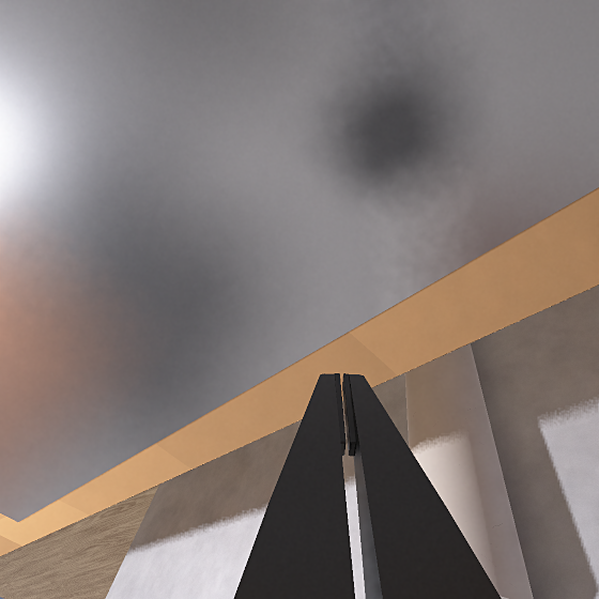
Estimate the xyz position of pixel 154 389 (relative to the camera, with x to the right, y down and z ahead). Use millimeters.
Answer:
(-90, 56, 247)

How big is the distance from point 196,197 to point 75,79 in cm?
5.8

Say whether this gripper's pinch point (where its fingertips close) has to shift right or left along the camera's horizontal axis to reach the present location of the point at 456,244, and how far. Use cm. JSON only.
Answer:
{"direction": "right", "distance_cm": 5.0}

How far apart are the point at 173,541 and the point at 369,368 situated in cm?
77.4

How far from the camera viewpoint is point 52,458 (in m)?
0.325

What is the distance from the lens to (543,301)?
6.53 inches

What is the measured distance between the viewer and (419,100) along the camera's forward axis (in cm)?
13.1

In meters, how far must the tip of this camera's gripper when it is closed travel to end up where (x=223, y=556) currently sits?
0.679

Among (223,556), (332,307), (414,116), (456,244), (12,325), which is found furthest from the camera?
(223,556)

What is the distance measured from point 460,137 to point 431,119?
0.46 inches

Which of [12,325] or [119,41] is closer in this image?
[119,41]

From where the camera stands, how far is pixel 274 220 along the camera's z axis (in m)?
0.165

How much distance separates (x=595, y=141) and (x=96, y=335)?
24.2cm

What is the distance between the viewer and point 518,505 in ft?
1.277

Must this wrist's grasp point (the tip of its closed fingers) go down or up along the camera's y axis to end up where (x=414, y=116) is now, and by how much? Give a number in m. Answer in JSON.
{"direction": "up", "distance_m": 0.083}

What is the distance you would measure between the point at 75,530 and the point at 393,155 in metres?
2.657

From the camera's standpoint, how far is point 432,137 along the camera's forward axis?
136 millimetres

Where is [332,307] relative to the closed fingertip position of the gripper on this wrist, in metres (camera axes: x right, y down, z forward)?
(0.004, -0.018, 0.077)

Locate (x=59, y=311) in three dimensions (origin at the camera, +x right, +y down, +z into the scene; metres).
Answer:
(-0.132, 0.007, 0.221)

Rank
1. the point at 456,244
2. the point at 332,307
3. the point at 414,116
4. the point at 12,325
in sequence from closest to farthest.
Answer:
the point at 414,116 < the point at 456,244 < the point at 332,307 < the point at 12,325

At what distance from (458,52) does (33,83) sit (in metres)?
0.150

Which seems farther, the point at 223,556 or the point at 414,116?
the point at 223,556

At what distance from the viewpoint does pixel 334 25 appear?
123mm

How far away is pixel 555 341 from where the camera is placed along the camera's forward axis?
19.10 inches

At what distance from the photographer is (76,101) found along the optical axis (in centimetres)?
15.0

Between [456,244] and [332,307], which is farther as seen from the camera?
[332,307]

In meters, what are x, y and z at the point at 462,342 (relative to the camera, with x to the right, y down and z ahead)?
(0.076, 0.020, 0.186)
